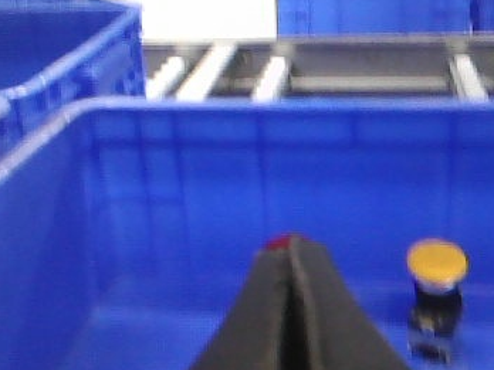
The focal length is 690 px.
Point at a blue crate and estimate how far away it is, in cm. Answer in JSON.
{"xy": [332, 4], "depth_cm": 122.1}
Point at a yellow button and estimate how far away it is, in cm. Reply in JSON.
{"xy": [437, 262], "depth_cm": 43.1}
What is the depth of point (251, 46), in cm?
109.0
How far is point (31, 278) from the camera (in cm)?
42.7
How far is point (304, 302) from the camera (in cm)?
9.3
